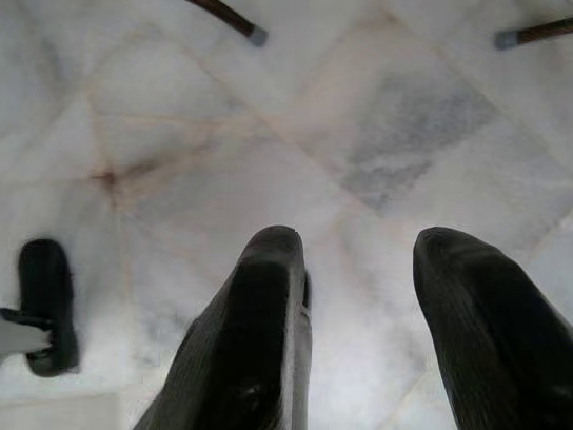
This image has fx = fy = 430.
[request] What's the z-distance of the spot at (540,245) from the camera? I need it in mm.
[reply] about 646 millimetres
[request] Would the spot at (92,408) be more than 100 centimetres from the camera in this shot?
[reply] no
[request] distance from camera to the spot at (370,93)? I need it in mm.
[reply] about 653 millimetres
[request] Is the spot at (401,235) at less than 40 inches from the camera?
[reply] yes
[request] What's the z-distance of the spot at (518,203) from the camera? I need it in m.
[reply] about 0.647 metres
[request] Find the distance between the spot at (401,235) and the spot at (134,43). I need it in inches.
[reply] about 19.8 inches
